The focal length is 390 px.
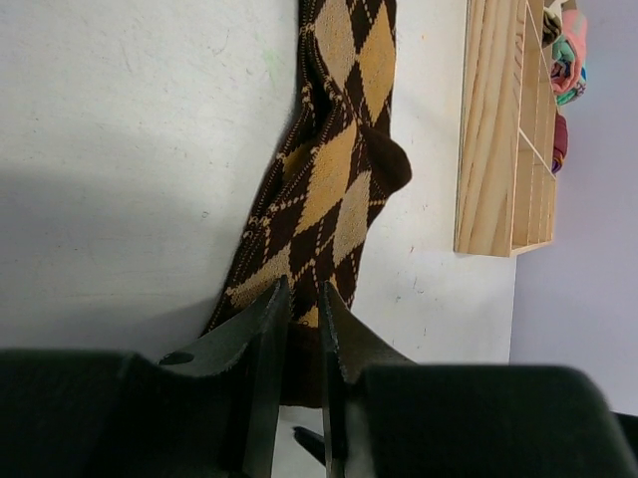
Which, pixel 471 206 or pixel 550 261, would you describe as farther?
pixel 550 261

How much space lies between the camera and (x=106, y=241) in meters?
0.105

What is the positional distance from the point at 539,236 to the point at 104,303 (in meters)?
0.612

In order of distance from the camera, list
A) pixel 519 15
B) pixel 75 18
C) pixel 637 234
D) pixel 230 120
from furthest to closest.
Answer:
pixel 637 234 > pixel 519 15 > pixel 230 120 > pixel 75 18

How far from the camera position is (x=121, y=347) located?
0.362 feet

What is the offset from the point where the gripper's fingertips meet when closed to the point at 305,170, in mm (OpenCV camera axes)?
(1, -45, 3)

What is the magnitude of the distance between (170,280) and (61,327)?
0.107ft

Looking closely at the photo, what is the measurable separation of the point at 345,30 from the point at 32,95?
0.429 ft

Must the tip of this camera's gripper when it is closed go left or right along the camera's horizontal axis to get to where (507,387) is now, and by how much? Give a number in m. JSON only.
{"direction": "right", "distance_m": 0.022}

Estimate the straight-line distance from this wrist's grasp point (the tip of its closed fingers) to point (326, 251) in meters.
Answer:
0.028

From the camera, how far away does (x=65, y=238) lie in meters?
0.097

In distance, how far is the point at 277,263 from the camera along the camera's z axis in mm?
149

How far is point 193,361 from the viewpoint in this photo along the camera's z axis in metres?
0.072

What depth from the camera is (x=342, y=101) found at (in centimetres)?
16.6

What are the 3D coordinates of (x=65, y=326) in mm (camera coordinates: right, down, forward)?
(-64, 22, 98)

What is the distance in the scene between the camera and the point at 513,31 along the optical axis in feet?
1.089

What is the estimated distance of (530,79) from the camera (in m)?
0.419

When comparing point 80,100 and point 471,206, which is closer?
point 80,100

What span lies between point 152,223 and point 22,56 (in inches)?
1.95

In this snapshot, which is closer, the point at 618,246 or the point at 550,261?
the point at 618,246

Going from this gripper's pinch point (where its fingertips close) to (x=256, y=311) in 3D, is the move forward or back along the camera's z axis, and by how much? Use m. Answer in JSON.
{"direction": "back", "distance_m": 0.042}

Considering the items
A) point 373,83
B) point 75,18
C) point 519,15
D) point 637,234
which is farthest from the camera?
point 637,234

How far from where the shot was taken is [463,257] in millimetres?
400

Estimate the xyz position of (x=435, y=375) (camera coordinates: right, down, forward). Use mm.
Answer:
(10, 11, 33)

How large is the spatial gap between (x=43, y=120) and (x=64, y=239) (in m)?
0.029

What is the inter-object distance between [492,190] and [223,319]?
0.957 ft

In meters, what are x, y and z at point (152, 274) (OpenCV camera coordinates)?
(-0.050, 0.010, 0.117)
